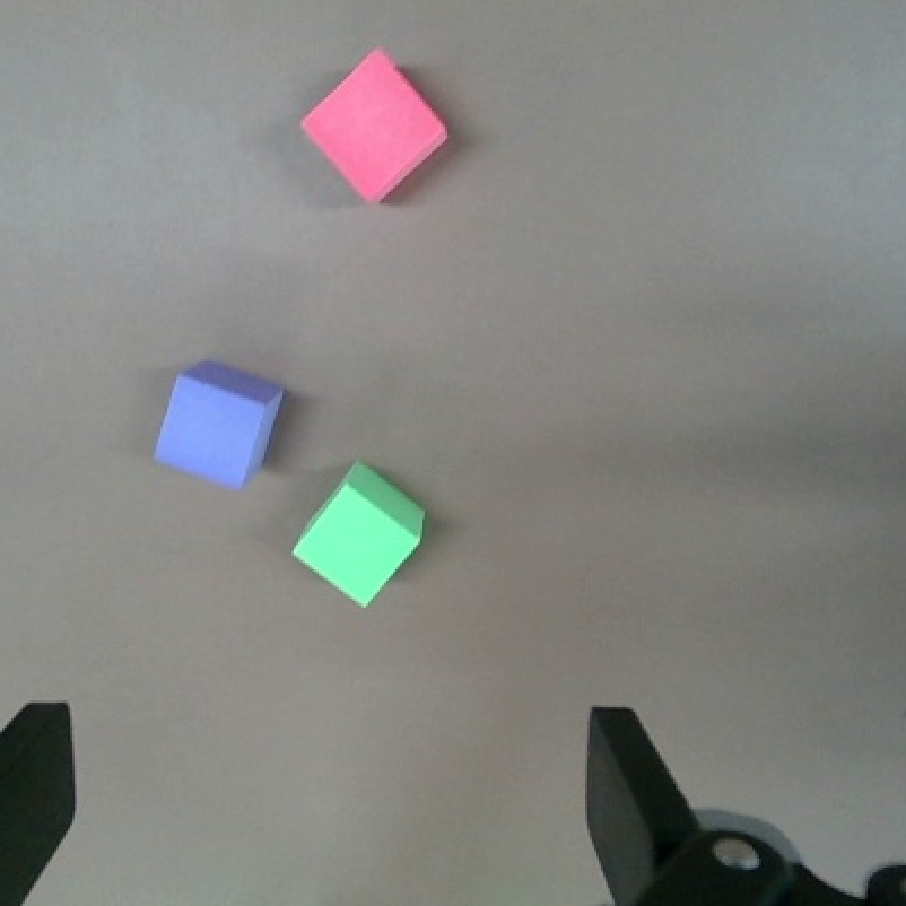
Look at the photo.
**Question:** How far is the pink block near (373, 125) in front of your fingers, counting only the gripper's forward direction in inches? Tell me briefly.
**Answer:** Around 14.2 inches forward.

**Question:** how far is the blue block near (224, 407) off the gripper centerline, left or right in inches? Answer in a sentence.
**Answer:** My estimate is 3.6 inches left.

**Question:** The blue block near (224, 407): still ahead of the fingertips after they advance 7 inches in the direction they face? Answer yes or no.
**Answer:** Yes.

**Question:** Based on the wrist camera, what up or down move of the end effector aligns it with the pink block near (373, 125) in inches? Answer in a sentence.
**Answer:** Nudge it 8.1 inches up.

